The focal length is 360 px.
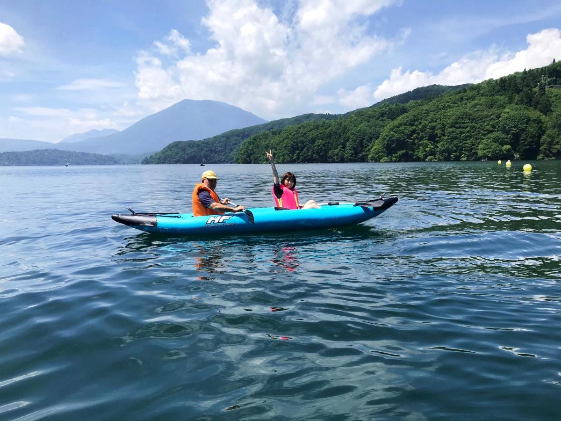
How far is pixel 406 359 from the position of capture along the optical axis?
148 inches

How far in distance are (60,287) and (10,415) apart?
12.4 feet

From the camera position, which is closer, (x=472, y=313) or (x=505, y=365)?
(x=505, y=365)

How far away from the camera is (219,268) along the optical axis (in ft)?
23.9

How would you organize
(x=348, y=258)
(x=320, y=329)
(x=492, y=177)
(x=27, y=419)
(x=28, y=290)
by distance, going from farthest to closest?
(x=492, y=177)
(x=348, y=258)
(x=28, y=290)
(x=320, y=329)
(x=27, y=419)

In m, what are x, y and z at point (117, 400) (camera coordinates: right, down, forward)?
(-1.47, 1.71, 3.24)

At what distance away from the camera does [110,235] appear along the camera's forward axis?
1105cm

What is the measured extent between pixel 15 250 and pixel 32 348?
21.0 ft

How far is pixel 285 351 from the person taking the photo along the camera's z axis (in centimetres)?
402

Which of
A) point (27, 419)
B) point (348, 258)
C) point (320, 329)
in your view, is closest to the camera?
point (27, 419)

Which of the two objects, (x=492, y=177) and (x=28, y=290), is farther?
(x=492, y=177)

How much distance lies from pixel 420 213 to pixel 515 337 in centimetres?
957

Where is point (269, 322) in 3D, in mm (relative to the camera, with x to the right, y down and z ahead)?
(-138, 1469, 4730)

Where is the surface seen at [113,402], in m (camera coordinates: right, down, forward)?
(-1.49, 1.71, 3.21)

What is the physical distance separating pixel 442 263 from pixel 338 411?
496 centimetres

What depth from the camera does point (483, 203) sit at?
15180mm

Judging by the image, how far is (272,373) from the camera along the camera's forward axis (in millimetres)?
3570

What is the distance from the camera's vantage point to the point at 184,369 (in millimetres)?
3721

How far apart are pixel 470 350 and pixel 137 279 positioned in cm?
555

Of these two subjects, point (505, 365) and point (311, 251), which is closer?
point (505, 365)

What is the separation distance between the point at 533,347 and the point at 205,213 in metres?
8.44

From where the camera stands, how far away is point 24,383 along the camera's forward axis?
11.6 ft

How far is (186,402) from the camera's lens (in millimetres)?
3193
